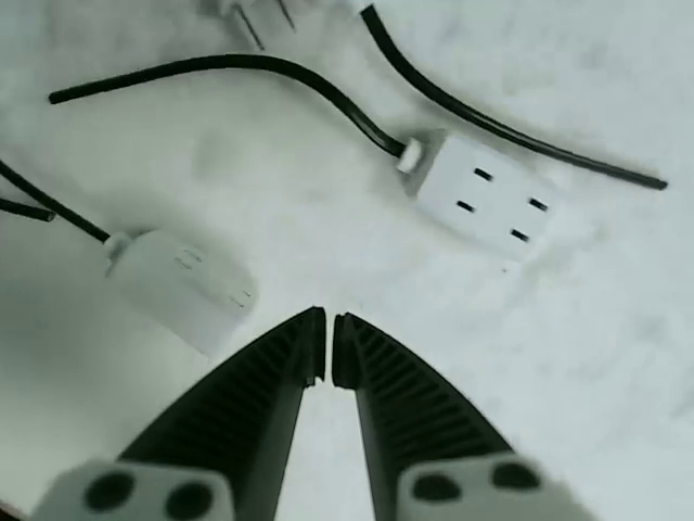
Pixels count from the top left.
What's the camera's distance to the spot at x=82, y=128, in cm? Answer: 17.6 centimeters
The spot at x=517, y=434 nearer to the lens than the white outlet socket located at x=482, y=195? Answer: no
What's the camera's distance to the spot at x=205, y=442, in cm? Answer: 8.6 centimeters
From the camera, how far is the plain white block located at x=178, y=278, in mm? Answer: 169 millimeters
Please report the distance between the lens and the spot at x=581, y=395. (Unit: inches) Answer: 8.6 inches
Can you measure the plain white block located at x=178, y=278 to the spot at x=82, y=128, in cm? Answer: 6.5 centimeters
